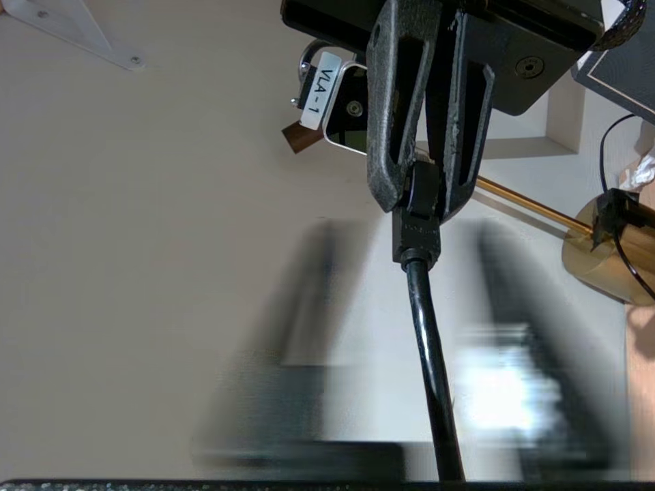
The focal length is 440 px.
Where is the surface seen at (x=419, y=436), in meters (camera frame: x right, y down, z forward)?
(0.090, 0.187, 0.425)

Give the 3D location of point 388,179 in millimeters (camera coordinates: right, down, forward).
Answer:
(18, -18, 125)

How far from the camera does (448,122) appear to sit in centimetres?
13.8

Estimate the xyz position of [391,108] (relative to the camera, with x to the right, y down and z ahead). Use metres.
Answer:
(0.019, -0.040, 0.129)

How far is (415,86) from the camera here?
134 millimetres

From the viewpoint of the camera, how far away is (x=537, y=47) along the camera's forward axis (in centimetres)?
16.2

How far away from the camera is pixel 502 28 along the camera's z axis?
0.152 metres

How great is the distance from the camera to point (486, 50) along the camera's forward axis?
0.487ft

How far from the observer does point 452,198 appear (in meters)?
0.130

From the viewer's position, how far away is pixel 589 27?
159mm

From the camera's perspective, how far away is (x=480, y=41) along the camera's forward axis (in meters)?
0.147

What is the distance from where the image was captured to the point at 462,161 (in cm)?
13.5
